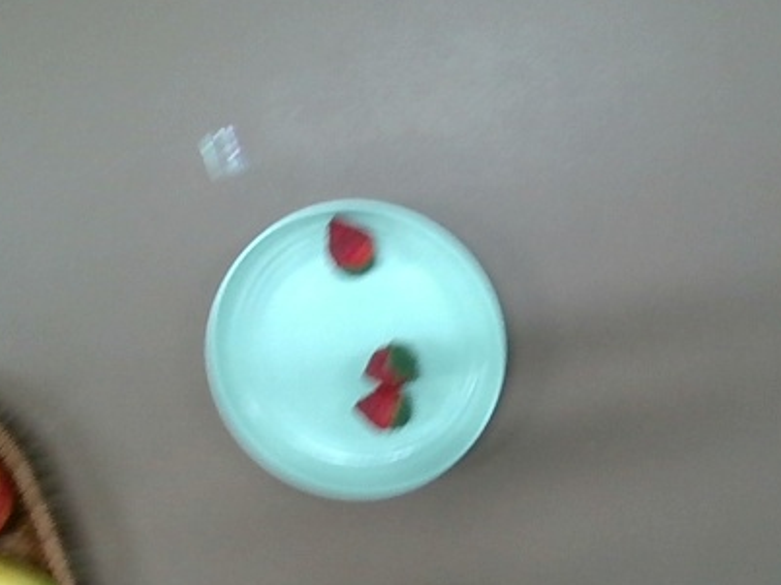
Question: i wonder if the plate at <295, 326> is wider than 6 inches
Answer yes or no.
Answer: yes

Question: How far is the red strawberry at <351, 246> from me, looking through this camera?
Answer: Estimated at 19.1 inches.

